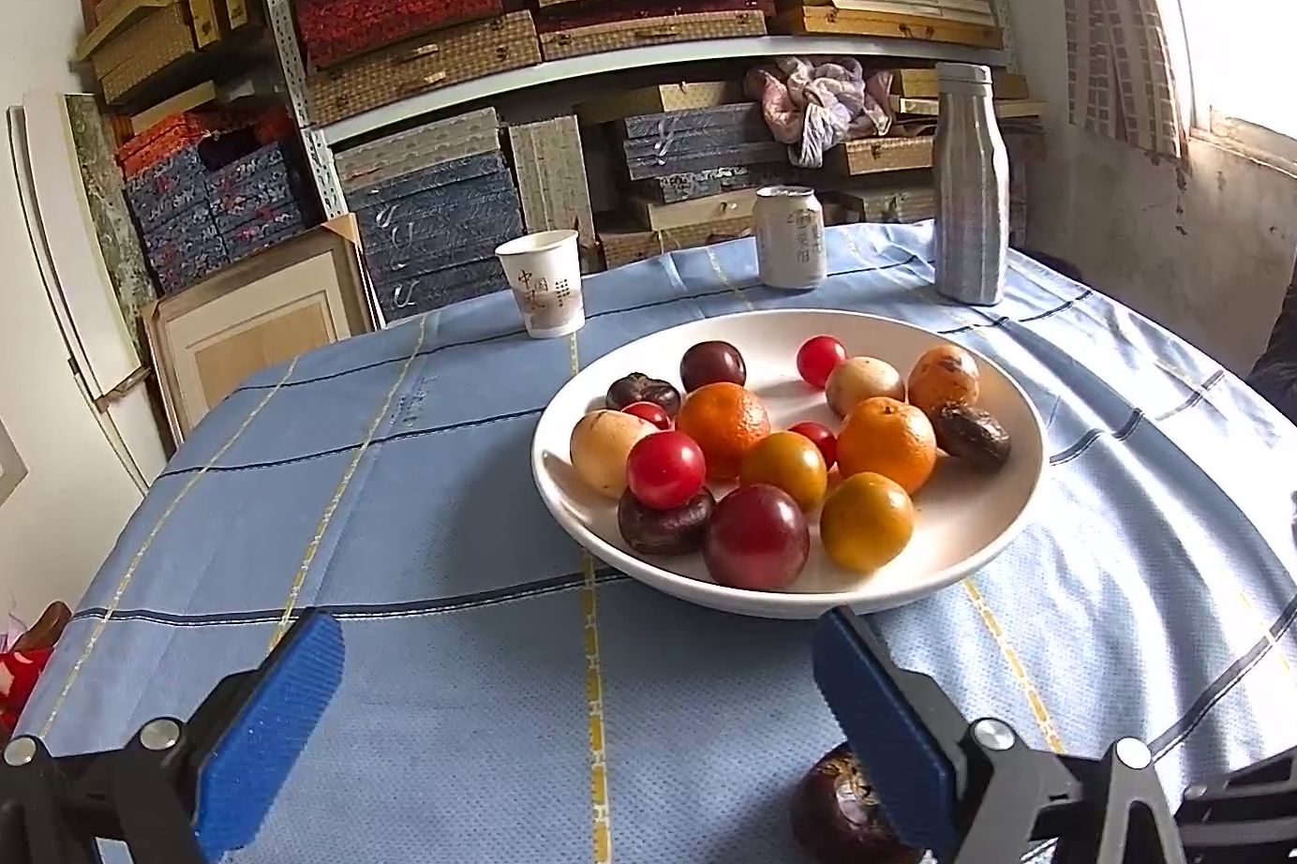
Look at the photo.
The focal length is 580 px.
To carry something from the tall ribbed bottle at (970,182) over to the paper cup, which direction in the camera image does the arm travel, left or right?
a: right b: left
Answer: b
If the tall ribbed bottle at (970,182) is dragged toward the paper cup, which side of the tall ribbed bottle at (970,182) leads, left or right?
a: left b: right
Answer: a
Taking x to grow rightward, would the offset dx = x_centre - x_object for the wide white bowl at (998,512) be negative or positive?
a: negative b: positive
Answer: a
